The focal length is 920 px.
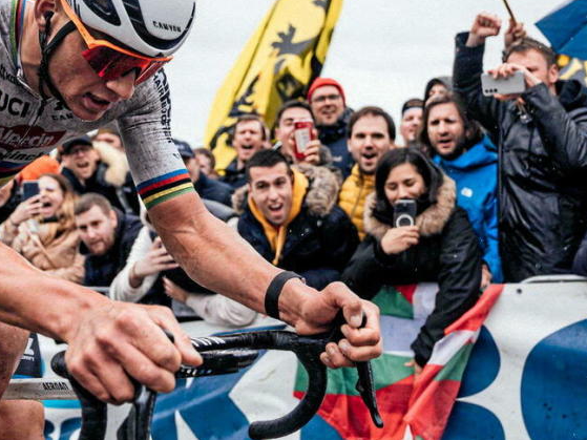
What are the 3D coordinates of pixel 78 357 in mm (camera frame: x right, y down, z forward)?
(-365, 233, 1543)

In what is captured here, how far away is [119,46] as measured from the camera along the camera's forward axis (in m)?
2.11

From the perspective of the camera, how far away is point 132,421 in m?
1.74

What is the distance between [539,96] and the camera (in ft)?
16.3

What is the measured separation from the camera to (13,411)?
264cm

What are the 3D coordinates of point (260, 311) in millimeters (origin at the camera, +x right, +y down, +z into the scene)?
(-87, 238, 2405)

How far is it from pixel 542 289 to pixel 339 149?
2.71 m

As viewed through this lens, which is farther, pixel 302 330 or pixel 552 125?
pixel 552 125

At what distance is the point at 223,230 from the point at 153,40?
707 millimetres

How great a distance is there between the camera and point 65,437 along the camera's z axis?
5968 millimetres

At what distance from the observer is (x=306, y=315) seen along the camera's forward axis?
217 centimetres

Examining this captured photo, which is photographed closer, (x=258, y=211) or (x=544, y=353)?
(x=544, y=353)

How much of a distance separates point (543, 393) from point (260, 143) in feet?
10.4

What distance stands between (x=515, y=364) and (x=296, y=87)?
4.68m

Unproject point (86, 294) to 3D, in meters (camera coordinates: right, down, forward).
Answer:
(-0.38, 0.14, 1.68)

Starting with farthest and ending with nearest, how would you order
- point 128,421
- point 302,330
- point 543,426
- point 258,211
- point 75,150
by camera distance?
point 75,150, point 258,211, point 543,426, point 302,330, point 128,421

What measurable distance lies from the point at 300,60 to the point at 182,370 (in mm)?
7180

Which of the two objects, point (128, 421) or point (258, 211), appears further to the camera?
point (258, 211)

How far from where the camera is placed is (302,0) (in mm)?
8962

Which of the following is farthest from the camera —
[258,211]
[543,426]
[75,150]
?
[75,150]

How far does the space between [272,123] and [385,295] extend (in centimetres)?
407

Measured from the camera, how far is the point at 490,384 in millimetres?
4621

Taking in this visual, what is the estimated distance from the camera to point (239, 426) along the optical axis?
5181 millimetres
